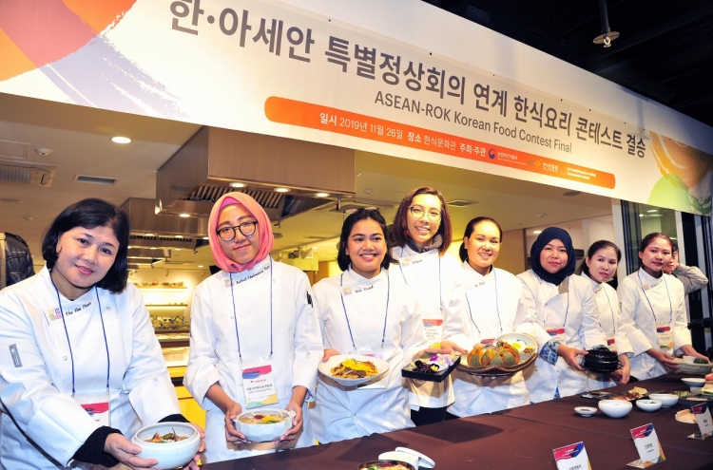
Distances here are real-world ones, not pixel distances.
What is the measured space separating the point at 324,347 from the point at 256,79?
1254 mm

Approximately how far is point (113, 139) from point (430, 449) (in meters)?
3.44

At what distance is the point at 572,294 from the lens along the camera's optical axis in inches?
129

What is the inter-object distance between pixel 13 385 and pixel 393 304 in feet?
4.64

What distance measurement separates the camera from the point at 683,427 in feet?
6.30

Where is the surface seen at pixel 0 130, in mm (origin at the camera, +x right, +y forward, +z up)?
(-2504, 3775, 735)

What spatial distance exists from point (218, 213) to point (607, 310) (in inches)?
131

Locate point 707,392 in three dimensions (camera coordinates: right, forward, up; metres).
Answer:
(1.59, 2.43, -0.71)

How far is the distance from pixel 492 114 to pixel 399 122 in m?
0.81

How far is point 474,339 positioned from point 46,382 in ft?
6.28

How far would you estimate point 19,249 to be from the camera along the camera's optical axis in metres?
1.92

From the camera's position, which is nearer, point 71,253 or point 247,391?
point 71,253

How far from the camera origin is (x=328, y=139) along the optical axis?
106 inches

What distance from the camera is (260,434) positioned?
158cm

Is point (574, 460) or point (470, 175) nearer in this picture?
point (574, 460)

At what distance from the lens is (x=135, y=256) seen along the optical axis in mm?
8375

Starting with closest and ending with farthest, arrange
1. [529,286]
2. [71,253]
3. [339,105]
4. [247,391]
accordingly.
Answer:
[71,253], [247,391], [339,105], [529,286]

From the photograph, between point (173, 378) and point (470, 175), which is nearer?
point (173, 378)

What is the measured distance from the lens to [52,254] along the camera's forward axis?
163 centimetres

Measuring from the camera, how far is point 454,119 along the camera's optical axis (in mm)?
3244

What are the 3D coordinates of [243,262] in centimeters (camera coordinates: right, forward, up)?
(-43, 206, -11)

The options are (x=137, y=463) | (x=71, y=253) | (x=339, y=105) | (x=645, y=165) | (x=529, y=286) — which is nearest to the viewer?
(x=137, y=463)

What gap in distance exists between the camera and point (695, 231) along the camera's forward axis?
5734 mm
